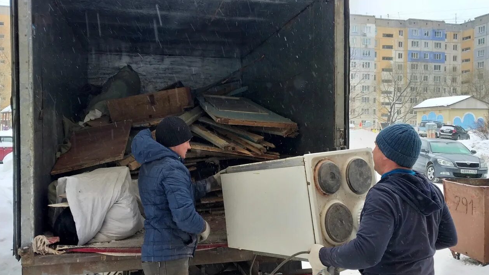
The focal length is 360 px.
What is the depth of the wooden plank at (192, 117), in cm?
453.7
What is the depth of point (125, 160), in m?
3.75
